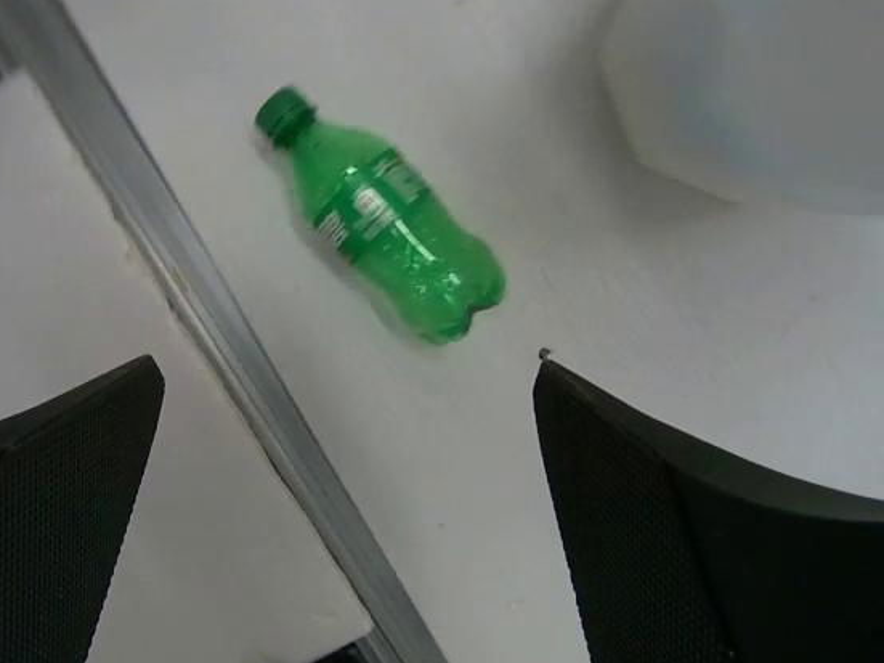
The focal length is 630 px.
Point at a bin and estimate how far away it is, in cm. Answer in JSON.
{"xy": [772, 52], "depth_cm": 17.3}
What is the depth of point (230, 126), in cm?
37.4
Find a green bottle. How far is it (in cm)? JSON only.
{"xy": [379, 236], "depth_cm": 31.6}
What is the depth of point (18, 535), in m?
0.092
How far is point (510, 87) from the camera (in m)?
0.359
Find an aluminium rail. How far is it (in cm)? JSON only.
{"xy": [178, 292], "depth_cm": 38.7}
